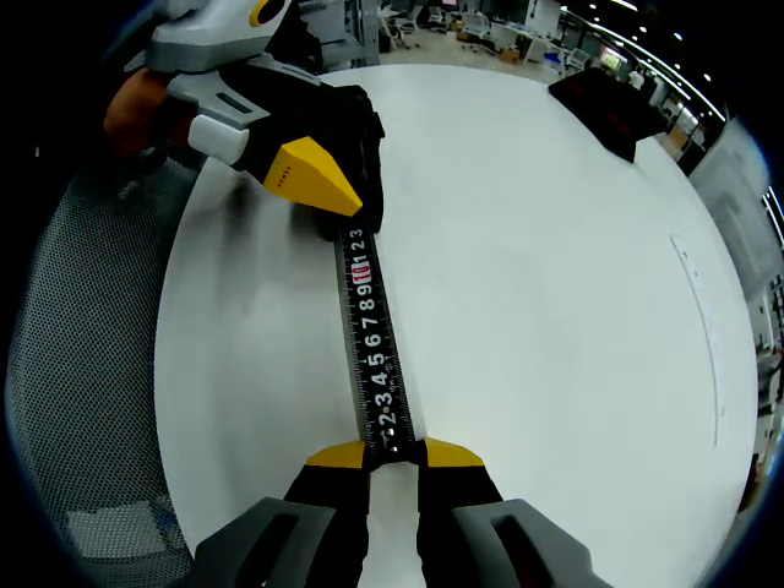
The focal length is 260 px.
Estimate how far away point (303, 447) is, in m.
0.12
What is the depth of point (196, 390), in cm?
13.0
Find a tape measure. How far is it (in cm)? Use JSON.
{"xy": [374, 361], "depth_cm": 11.9}
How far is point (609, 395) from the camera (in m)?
0.13
